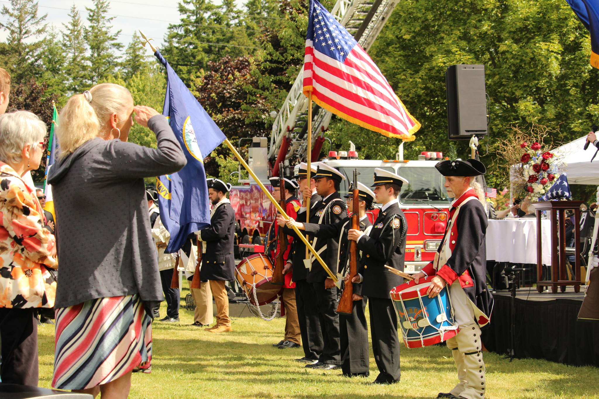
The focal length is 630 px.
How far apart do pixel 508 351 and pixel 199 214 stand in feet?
15.4

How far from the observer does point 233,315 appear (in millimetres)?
11602

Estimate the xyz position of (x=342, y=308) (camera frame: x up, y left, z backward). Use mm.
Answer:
(-1080, -427, -6254)

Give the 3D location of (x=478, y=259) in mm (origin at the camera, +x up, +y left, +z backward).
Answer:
(-510, -1517, -5352)

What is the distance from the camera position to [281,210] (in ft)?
20.6

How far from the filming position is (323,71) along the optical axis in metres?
7.22

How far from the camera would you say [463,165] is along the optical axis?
5367 millimetres

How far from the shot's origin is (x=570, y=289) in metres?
9.80

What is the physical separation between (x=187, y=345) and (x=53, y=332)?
2140 mm

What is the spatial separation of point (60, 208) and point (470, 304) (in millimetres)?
3494

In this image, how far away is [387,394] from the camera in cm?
571

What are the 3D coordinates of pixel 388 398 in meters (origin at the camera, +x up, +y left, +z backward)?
(-1.75, -0.78, -5.55)

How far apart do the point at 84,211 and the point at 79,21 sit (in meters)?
68.7

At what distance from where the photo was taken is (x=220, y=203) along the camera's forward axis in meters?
9.70

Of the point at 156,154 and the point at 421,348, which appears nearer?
the point at 156,154

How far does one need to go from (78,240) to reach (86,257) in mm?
91

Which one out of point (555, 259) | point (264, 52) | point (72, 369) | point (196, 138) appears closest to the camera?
point (72, 369)

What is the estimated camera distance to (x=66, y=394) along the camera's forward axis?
7.32 ft

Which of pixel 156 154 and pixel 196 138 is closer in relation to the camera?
pixel 156 154

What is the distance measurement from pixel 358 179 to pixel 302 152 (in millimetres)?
5596

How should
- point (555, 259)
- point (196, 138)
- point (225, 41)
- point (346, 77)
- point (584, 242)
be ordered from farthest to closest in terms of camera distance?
point (225, 41), point (584, 242), point (555, 259), point (346, 77), point (196, 138)

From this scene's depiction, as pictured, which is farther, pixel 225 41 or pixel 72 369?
pixel 225 41

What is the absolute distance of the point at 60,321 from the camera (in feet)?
9.70
